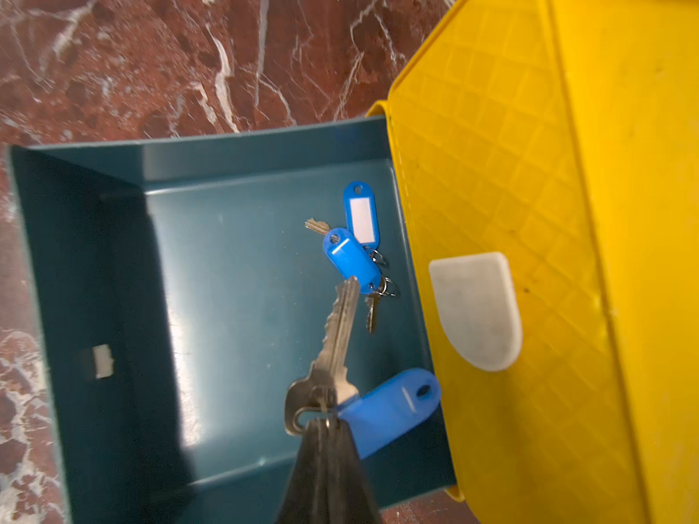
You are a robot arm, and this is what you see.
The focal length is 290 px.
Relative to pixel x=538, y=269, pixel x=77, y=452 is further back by 0.02 metres.
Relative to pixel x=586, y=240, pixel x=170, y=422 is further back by 0.09 metres.
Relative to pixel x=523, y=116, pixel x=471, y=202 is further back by 0.02 metres.
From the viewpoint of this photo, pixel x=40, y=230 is 0.11 metres away.
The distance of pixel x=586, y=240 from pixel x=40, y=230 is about 0.19 metres.
